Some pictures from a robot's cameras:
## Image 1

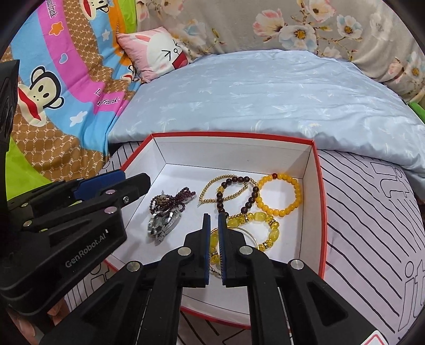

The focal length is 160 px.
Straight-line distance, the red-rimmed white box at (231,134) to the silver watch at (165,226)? 0.137 m.
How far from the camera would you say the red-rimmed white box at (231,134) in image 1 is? 0.196 m.
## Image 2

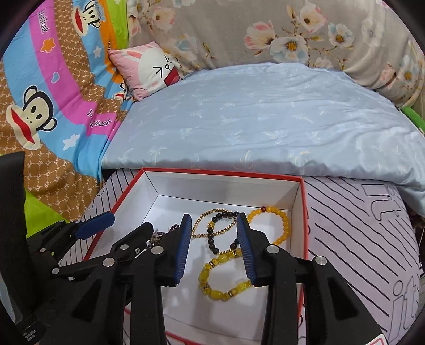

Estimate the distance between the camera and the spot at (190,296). 0.155 m.
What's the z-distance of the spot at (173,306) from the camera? 0.147 m.
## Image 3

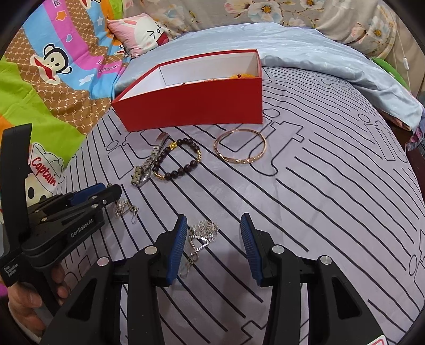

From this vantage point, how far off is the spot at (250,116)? 0.197 m.
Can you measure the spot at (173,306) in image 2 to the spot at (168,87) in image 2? 0.888 m.
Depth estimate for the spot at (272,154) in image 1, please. 0.194 m.
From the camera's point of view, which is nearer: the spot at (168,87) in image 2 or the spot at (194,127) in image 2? The spot at (194,127) in image 2.
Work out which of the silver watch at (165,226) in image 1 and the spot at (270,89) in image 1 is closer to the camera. The silver watch at (165,226) in image 1.
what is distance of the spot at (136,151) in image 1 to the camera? 0.215 m.
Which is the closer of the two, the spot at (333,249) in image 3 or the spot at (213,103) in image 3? The spot at (333,249) in image 3.
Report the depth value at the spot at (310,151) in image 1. 0.169 m.
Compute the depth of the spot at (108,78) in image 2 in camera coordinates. 0.546 m.
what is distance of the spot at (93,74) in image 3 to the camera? 0.387 m.
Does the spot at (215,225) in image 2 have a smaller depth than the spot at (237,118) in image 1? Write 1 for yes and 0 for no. 1
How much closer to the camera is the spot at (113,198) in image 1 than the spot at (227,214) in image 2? 0.135 m.
